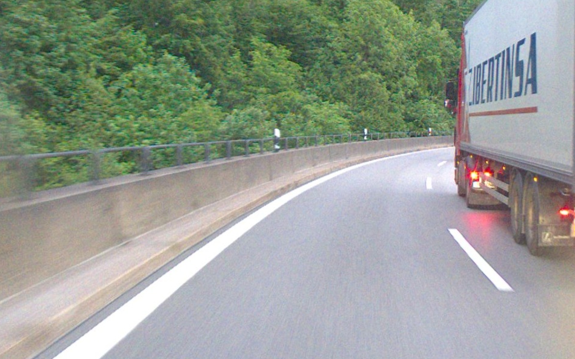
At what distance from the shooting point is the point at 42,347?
22.2 feet

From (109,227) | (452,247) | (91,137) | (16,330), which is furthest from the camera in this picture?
(91,137)

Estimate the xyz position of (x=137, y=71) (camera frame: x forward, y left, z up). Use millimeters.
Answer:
(72718, 11001, 7602)

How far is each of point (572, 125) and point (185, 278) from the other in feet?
13.6

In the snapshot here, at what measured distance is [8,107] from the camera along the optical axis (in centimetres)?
6653

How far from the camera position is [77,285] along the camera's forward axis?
890 cm

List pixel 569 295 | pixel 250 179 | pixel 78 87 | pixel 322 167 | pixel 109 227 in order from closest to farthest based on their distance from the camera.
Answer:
pixel 569 295, pixel 109 227, pixel 250 179, pixel 322 167, pixel 78 87

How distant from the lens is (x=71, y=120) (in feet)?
228

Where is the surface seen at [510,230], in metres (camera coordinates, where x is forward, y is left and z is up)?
(15.87, -3.65, -0.81)

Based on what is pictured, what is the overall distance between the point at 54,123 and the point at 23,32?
657 cm

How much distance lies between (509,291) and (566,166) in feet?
5.13

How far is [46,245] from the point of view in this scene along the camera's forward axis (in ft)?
30.2

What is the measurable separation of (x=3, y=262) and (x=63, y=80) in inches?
2668

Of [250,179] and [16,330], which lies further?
[250,179]

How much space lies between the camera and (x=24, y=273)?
8.55 meters

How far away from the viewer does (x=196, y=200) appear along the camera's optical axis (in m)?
16.8

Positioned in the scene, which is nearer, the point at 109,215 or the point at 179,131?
the point at 109,215

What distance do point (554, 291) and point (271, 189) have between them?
13.6m

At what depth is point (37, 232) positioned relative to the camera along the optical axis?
890 cm

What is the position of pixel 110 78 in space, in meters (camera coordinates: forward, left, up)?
(77.27, 13.74, 7.57)

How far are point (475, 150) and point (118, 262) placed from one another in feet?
35.0

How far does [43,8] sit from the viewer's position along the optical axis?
76.0 m

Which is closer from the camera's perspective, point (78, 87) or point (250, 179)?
point (250, 179)
